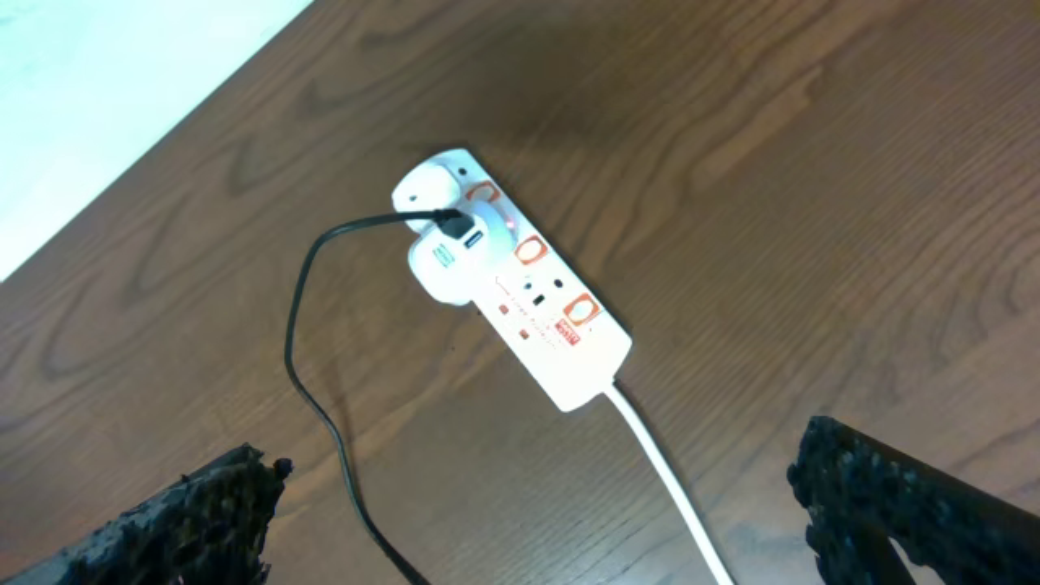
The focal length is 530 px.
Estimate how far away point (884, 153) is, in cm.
34.8
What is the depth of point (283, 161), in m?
0.449
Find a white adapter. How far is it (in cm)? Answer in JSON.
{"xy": [493, 265], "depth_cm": 34.7}
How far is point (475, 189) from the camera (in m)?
0.379
